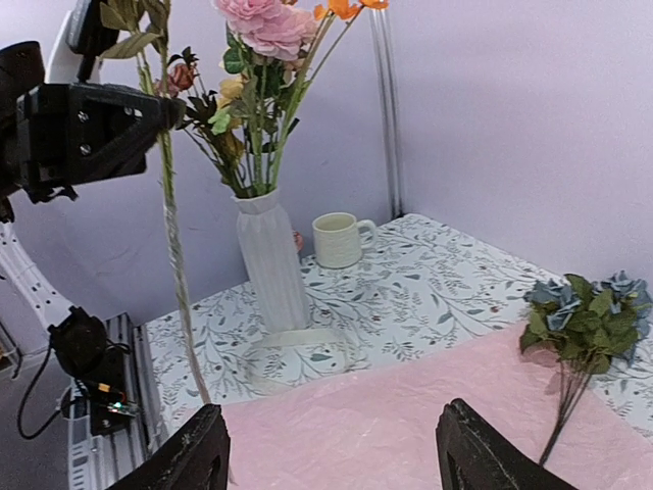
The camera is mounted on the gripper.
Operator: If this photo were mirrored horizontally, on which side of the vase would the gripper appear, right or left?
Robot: left
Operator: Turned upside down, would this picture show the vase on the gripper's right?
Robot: yes
